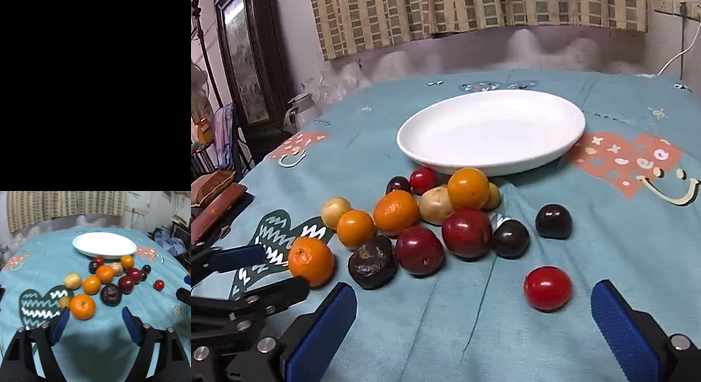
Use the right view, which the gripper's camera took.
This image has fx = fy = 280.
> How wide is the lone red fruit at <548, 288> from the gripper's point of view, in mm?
I'd estimate 32 mm.
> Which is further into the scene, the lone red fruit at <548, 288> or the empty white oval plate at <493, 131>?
My answer is the empty white oval plate.
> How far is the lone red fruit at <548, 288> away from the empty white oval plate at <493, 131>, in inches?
About 10.9 in, straight-line.
